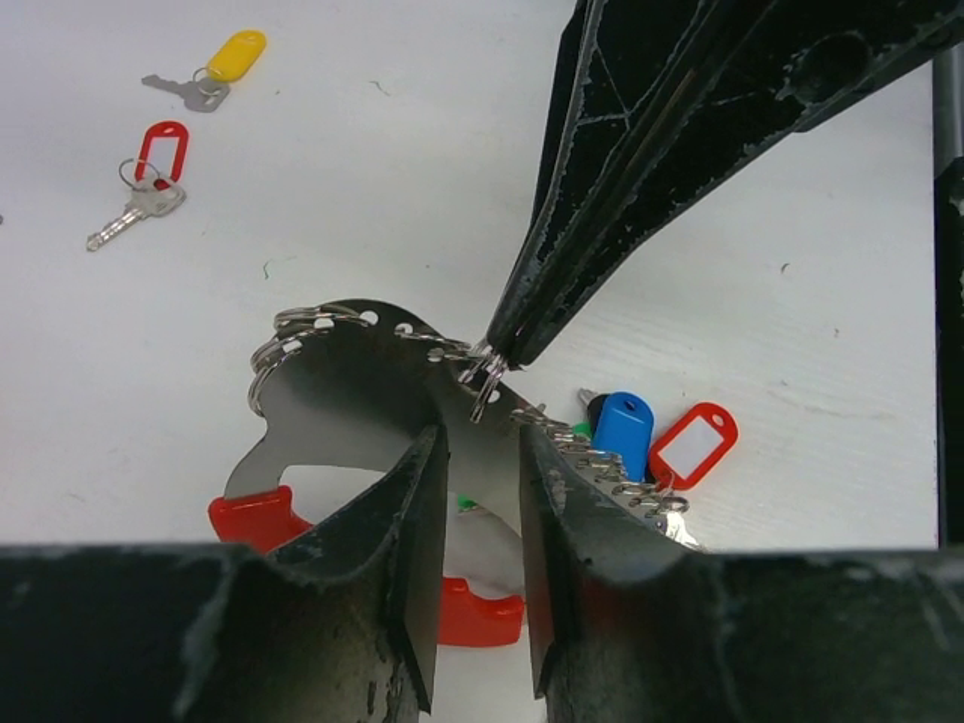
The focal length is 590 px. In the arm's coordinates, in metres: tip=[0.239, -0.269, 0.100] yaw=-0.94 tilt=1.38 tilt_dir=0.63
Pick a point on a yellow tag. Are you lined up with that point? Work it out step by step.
Yellow tag: at (232, 61)
Spot straight below the gripper: (481, 436)
Gap right in the image ≈ -0.148 m
Gap up in the image ≈ 0.264 m
Image right, in the arm's axes = (cos(yaw), sin(yaw)) = (cos(-0.94), sin(-0.94)) = (0.590, -0.808)
Image up, in the arm's axes = (-sin(yaw), cos(yaw)) = (0.808, 0.590)
Move = gap right × image right + gap up × image up = -0.148 × (0.590, -0.808) + 0.264 × (0.808, 0.590) = (0.126, 0.275) m
Goal = tip + move = (0.239, -0.269) + (0.126, 0.275) = (0.365, 0.006) m
Length of the move = √(0.126² + 0.275²) = 0.302 m
Lined up (within 0.02 m)? 0.302 ≥ 0.02, so no
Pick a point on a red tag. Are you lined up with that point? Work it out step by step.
Red tag: at (704, 436)
Spot straight below the gripper: (481, 436)
Gap right in the image ≈ 0.087 m
Gap up in the image ≈ 0.033 m
Image right, in the arm's axes = (cos(yaw), sin(yaw)) = (cos(-0.94), sin(-0.94)) = (0.590, -0.808)
Image up, in the arm's axes = (-sin(yaw), cos(yaw)) = (0.808, 0.590)
Move = gap right × image right + gap up × image up = 0.087 × (0.590, -0.808) + 0.033 × (0.808, 0.590) = (0.078, -0.051) m
Goal = tip + move = (0.239, -0.269) + (0.078, -0.051) = (0.317, -0.320) m
Length of the move = √(0.078² + (-0.051)²) = 0.093 m
Lined up (within 0.02 m)? 0.093 ≥ 0.02, so no
